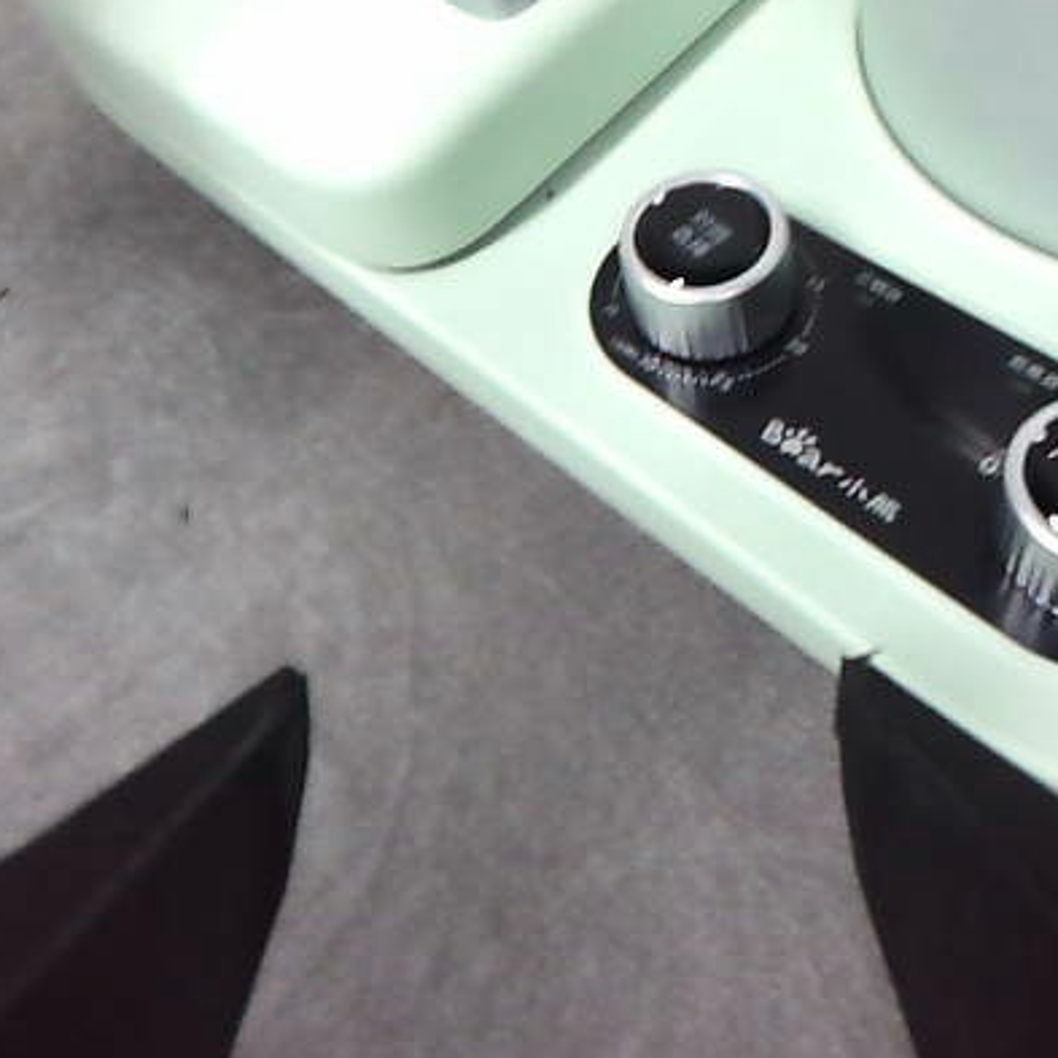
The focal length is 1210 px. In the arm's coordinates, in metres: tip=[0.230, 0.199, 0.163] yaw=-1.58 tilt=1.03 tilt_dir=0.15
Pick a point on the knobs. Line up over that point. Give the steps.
Knobs: at (706, 262)
Spot straight below the gripper: (739, 989)
Error right in the picture: about 0.012 m (as if seen from straight overhead; perspective puts the point's pixel left of the landing spot)
Error up in the picture: about 0.108 m
Picture right, in the arm's axes = (cos(yaw), sin(yaw)) = (cos(-1.58), sin(-1.58)) = (-0.009, -1.000)
Picture up, in the arm's axes = (-sin(yaw), cos(yaw)) = (1.000, -0.009)
Move = error right * picture right + error up * picture up = 0.012 * (-0.009, -1.000) + 0.108 * (1.000, -0.009) = (0.108, -0.013) m
New position = tip + move = (0.230, 0.199) + (0.108, -0.013) = (0.338, 0.186) m
Length of the move = sqrt(0.108^2 + (-0.013)^2) = 0.109 m
Lined up already (within 0.02 m)? 0.109 >= 0.02, so no
